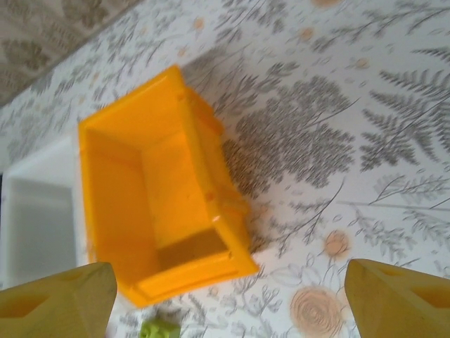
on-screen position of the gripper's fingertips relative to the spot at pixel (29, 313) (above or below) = Above
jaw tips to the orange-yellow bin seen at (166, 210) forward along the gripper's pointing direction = 17.6 centimetres
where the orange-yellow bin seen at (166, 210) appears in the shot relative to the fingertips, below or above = Above
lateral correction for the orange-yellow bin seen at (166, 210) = Left
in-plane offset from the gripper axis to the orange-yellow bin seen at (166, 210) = Left 6.4 centimetres / down 9.2 centimetres
